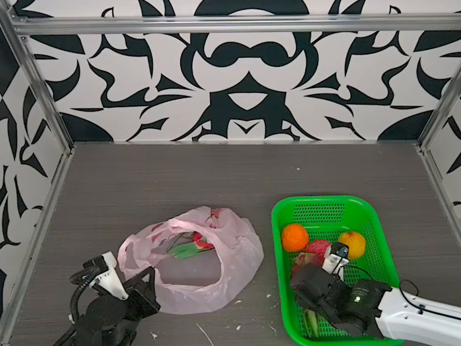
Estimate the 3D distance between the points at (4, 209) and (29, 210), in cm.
11.9
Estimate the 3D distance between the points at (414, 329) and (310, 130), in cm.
82.0
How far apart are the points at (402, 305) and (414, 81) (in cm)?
80.3
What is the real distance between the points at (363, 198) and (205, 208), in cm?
40.9
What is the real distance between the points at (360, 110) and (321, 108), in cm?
12.4
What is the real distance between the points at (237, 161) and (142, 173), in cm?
31.4
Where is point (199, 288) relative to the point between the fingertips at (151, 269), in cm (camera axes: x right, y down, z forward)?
9.8, 3.6, -0.7
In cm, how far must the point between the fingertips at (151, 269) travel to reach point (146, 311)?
10.5
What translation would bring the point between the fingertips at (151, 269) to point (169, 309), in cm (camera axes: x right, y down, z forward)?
2.6, 10.4, 6.7
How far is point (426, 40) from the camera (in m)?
1.016
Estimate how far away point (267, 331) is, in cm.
86.4
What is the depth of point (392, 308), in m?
0.559
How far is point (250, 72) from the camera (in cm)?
110.0
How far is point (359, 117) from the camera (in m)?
1.225
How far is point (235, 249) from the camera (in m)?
0.842
